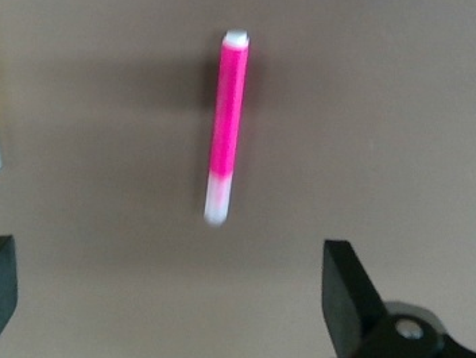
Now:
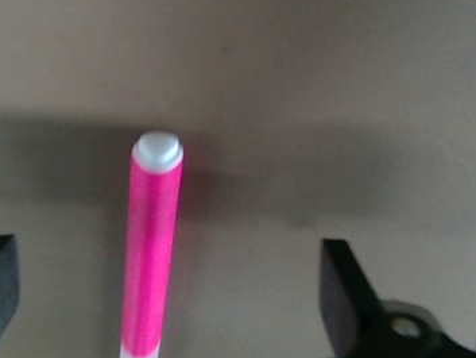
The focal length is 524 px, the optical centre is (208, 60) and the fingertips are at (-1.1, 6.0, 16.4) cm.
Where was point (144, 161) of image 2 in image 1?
[230, 43]
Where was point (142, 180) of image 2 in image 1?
[228, 54]
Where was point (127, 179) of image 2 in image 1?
[217, 59]
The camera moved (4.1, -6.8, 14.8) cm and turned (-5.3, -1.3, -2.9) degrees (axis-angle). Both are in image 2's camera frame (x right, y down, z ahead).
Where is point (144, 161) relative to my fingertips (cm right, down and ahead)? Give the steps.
Same point in image 1: (230, 43)
Lens distortion: small
Without the rotation = (230, 43) rotated by (5.3, 1.3, 2.9) degrees = (244, -4)
Parallax in y = -4 - 161 = -165 px
Pixels from centre = -4 - 60 = -64 px
Depth = (focal length × move down - pixels from centre × move ahead) / parallax = (524 × (-6.8) - (-64) × 14.8) / (-165) = (-3563.2 - (-947.2)) / (-165) = -2616 / (-165) = 15.9 cm
Right of the camera = (x - centre x) × depth / focal length = (144 - 208) × 15.9 / 524 = -1.9 cm
Down from the camera = (y - centre y) × depth / focal length = (161 - 60) × 15.9 / 524 = 3.1 cm
Offset = (right, down, depth) - fingertips = (-1.9, 3.1, 15.9) - (-1.1, 6.0, 16.4) = (-0.8, -2.9, -0.5) cm
Would closing now pinch that exact spot? no
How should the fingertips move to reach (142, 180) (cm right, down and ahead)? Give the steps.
Same point in image 1: (228, 54)
Lens distortion: small
Without the rotation = (228, 54) rotated by (5.3, 1.3, 2.9) degrees = (242, 7)
Parallax in y = 7 - 180 = -173 px
Pixels from centre = 7 - 60 = -53 px
Depth = (focal length × move down - pixels from centre × move ahead) / parallax = (524 × (-6.8) - (-53) × 14.8) / (-173) = (-3563.2 - (-784.4)) / (-173) = -2778.8 / (-173) = 16.1 cm
Right of the camera = (x - centre x) × depth / focal length = (142 - 208) × 16.1 / 524 = -2.0 cm
Down from the camera = (y - centre y) × depth / focal length = (180 - 60) × 16.1 / 524 = 3.7 cm
Offset = (right, down, depth) - fingertips = (-2.0, 3.7, 16.1) - (-1.1, 6.0, 16.4) = (-0.9, -2.3, -0.3) cm
Would closing now pinch that exact spot? no
